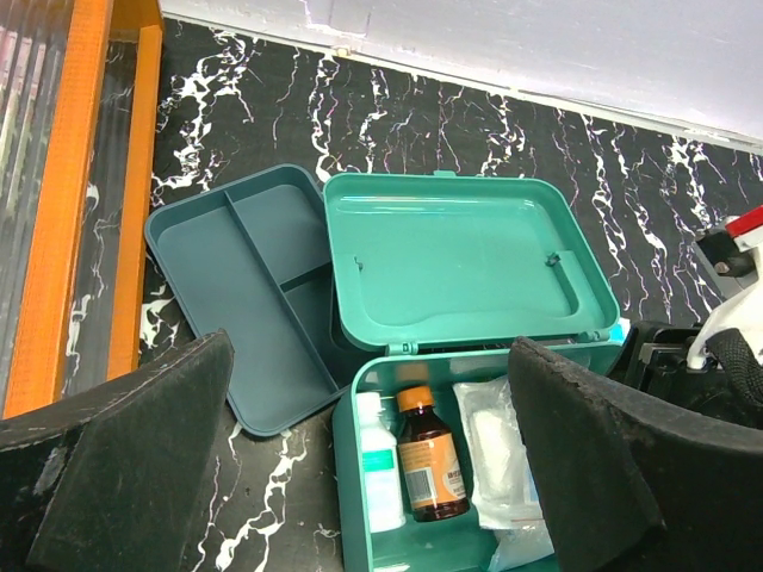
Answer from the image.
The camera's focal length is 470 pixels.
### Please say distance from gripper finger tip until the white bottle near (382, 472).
Approximately 223 mm.

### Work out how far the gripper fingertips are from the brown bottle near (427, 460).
About 234 mm from the brown bottle near (427, 460).

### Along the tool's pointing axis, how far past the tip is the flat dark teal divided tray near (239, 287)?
183 mm in the pointing direction.

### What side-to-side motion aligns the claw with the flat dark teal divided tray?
Looks like 117 mm to the left.

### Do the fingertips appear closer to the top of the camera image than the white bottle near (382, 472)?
Yes.

